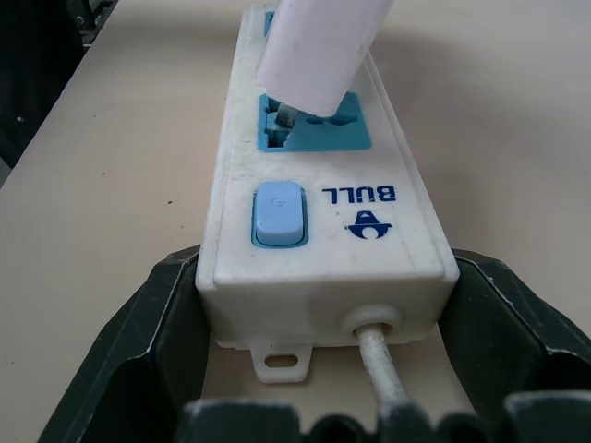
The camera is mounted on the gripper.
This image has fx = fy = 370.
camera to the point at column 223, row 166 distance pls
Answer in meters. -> Roughly 0.094m.
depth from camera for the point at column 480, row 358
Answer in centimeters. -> Roughly 7.2cm.
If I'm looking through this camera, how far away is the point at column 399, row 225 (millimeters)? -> Roughly 80mm.
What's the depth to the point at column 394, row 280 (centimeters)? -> Roughly 7.2cm.
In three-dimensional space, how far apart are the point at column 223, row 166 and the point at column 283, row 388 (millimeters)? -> Roughly 59mm.
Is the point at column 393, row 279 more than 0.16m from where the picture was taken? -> No.
